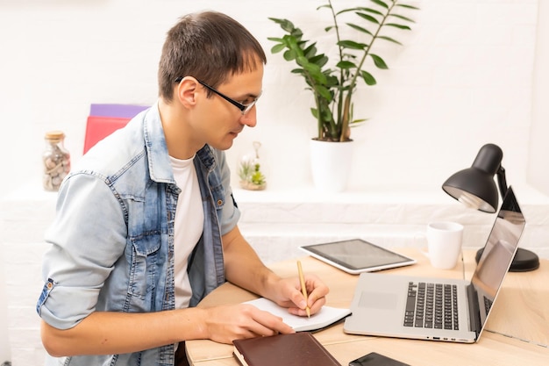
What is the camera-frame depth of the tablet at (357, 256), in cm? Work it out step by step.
Edges: (300, 247), (415, 263)
Physical size across the view: about 32.3 cm
Size in pixels = sqrt((415 - 300)^2 + (263 - 247)^2) = 116 px
Focal length: about 680 px
Depth = focal length * physical size / size in pixels = 680 * 32.3 / 116 = 189.3 cm
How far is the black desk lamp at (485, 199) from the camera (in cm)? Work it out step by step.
Edges: (457, 171), (537, 268)
Physical size across the view: about 32.3 cm
Size in pixels = sqrt((537 - 457)^2 + (268 - 171)^2) = 126 px
Depth = focal length * physical size / size in pixels = 680 * 32.3 / 126 = 174.3 cm
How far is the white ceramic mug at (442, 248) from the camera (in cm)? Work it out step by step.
Edges: (444, 221), (444, 269)
Physical size across the view: about 12.9 cm
Size in pixels = 269 - 221 = 48 px
Depth = focal length * physical size / size in pixels = 680 * 12.9 / 48 = 182.8 cm
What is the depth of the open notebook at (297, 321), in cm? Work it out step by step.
Edges: (244, 302), (348, 315)
Physical size across the view: about 22.8 cm
Size in pixels = sqrt((348 - 244)^2 + (315 - 302)^2) = 105 px
Depth = focal length * physical size / size in pixels = 680 * 22.8 / 105 = 147.7 cm
